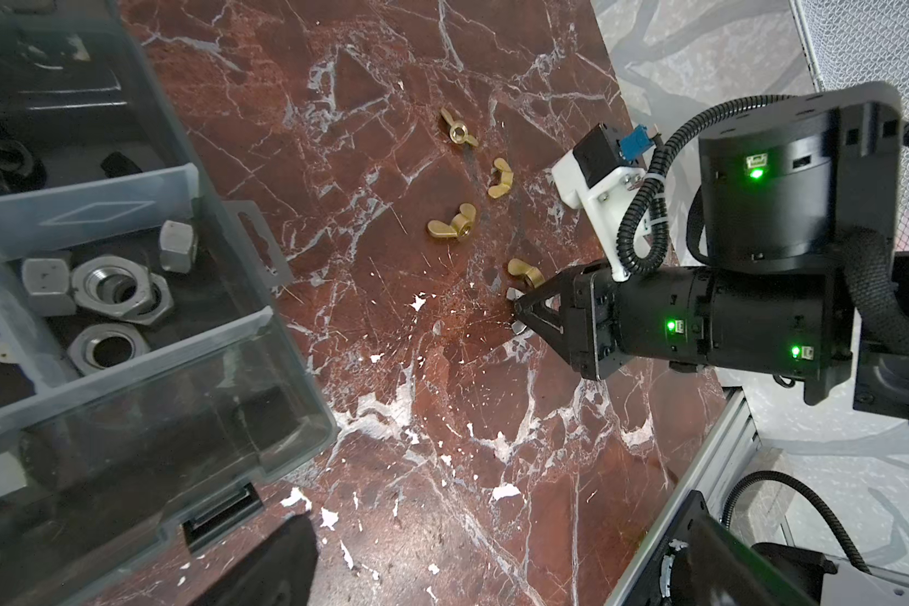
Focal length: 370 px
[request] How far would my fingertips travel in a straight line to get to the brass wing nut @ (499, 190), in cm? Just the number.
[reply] 29.4
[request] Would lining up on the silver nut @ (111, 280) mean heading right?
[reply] No.
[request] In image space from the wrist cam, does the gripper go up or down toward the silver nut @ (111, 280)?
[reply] up
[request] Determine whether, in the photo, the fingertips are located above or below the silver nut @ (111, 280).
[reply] Below.
